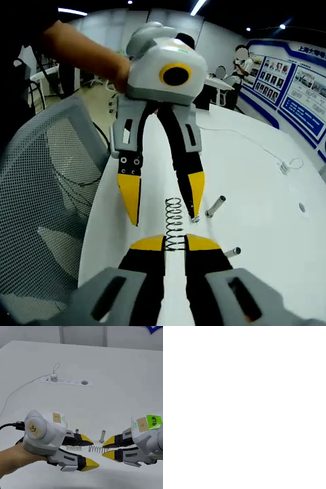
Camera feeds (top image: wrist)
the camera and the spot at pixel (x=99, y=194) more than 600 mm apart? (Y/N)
N
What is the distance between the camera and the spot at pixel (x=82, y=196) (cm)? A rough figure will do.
Around 27 cm.
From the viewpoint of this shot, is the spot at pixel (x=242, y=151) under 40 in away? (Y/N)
Y
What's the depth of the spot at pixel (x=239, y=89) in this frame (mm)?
Estimated at 2027 mm.
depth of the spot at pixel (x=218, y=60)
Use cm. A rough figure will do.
Somewhere near 346 cm.
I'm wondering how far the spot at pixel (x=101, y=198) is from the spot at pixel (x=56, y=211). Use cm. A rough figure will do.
approx 10 cm
